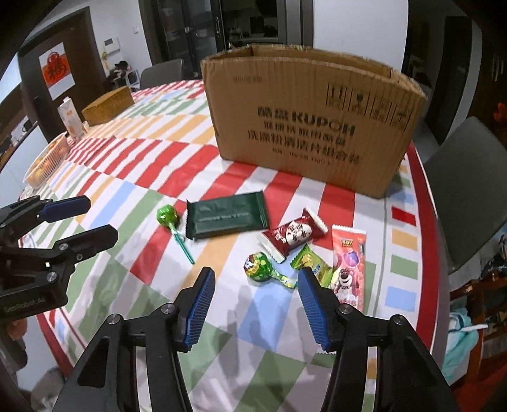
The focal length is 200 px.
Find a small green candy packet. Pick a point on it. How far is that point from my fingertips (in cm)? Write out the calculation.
Where the fingertips would meet: at (258, 272), depth ~ 12.9 cm
Small green candy packet: at (236, 213), depth ~ 20.7 cm
Forward = object depth - fingertip depth = 20.7 - 12.9 = 7.8 cm
Right of the fingertips ~ -2.2 cm
Down from the fingertips ~ -4.1 cm
Distance = sqrt(forward**2 + right**2 + down**2) = sqrt(7.8**2 + (-2.2)**2 + (-4.1)**2) = 9.1 cm
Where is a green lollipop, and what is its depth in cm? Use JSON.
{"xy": [259, 269], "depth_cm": 15.6}
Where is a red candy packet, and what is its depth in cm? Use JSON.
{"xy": [349, 241], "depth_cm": 17.5}
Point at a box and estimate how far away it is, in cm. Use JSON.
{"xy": [336, 119], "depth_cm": 15.5}
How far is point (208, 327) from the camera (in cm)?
14.8
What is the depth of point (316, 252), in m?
0.183
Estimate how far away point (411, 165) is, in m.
0.252
